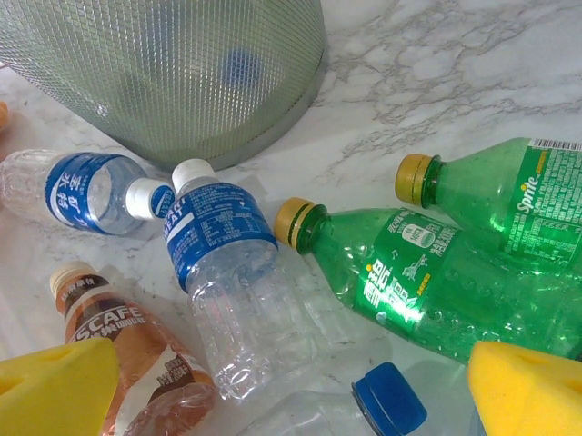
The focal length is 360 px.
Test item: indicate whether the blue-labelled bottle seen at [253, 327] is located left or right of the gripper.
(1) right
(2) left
2

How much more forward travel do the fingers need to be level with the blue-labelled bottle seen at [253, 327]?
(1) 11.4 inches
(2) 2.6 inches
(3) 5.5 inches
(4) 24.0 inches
2

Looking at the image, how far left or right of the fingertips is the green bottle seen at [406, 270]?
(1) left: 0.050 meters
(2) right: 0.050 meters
2

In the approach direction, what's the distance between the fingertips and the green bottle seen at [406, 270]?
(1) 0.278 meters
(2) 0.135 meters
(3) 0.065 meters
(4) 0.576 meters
3

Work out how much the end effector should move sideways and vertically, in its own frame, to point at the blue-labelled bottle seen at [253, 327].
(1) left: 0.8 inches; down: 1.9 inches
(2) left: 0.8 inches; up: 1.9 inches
1

